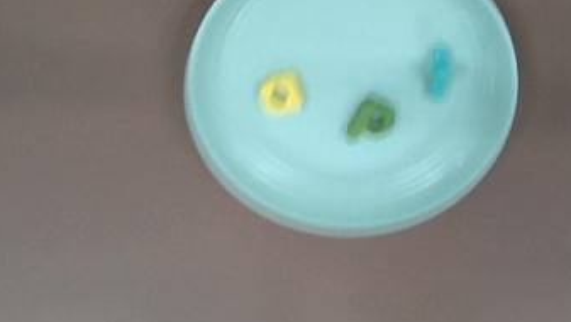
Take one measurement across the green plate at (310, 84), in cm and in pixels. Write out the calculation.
Physical span ≈ 20.0 cm
Opposite edges: (185, 84), (517, 84)
Span in pixels = 517 − 185 = 332 px
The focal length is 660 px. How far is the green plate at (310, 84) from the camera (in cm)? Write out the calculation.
Depth = focal length × physical span / span in pixels = 660 × 20.0 / 332 = 39.8 cm
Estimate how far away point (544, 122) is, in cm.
43.2
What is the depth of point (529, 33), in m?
0.400
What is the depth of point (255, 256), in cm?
49.0
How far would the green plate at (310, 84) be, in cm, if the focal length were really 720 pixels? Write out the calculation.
Depth = focal length × physical span / span in pixels = 720 × 20.0 / 332 = 43.4 cm
